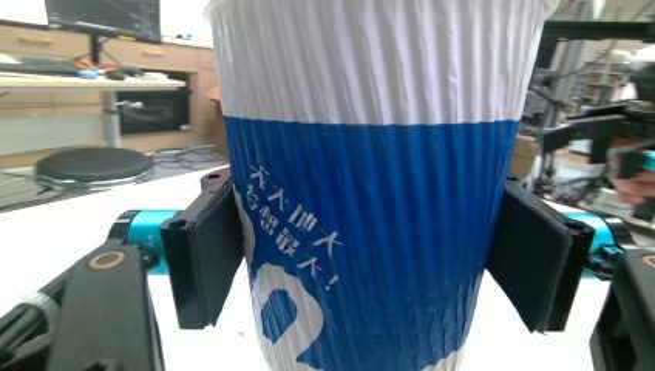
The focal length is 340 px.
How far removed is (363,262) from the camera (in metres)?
0.067

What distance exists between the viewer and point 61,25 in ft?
4.581

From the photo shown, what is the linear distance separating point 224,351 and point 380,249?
0.171m

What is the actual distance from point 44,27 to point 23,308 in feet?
5.786

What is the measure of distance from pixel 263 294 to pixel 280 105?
0.046 metres

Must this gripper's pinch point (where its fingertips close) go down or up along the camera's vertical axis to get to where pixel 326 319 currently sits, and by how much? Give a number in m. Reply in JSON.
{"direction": "down", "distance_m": 0.023}

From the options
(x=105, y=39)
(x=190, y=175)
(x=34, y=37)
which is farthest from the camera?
(x=34, y=37)

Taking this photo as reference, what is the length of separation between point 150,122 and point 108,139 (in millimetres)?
814

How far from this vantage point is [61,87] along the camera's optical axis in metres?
1.099

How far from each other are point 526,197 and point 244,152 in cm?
6.8

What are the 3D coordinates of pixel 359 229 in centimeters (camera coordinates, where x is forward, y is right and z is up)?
(6.5, 0.6, -0.9)

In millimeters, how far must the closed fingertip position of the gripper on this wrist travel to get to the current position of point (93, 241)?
275

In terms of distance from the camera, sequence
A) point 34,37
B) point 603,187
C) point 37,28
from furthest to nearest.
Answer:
point 603,187 > point 34,37 > point 37,28

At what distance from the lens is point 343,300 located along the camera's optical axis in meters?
0.071

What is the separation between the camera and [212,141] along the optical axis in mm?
2889

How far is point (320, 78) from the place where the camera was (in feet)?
0.188

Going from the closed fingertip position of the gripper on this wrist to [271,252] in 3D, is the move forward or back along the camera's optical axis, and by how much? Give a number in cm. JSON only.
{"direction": "back", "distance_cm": 3.8}

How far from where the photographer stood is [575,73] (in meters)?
1.624

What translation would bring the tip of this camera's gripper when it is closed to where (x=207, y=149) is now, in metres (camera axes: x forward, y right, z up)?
(2.674, -1.000, 0.295)

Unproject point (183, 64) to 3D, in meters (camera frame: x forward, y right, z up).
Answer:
(2.509, -1.080, 0.901)

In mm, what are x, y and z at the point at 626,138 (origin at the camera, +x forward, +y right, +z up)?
(326, 294, 45)

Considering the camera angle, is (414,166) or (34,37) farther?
(34,37)

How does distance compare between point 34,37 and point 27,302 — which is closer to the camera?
point 27,302

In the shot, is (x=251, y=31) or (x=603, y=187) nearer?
(x=251, y=31)

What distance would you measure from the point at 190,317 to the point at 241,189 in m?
0.030

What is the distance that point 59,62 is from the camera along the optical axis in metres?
1.351

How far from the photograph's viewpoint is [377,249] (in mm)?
66
